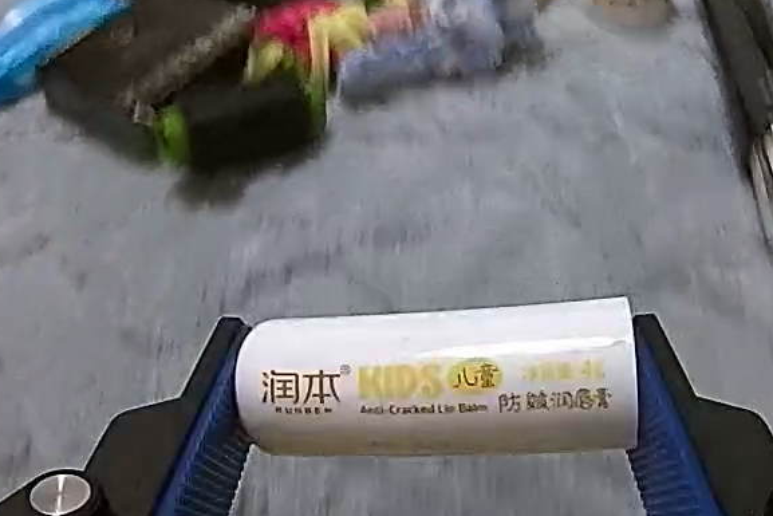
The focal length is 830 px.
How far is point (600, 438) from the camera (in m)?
0.099
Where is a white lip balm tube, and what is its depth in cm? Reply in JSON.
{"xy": [440, 381], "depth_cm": 10.0}
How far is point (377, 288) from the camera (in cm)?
22.2
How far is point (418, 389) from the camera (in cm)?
10.0
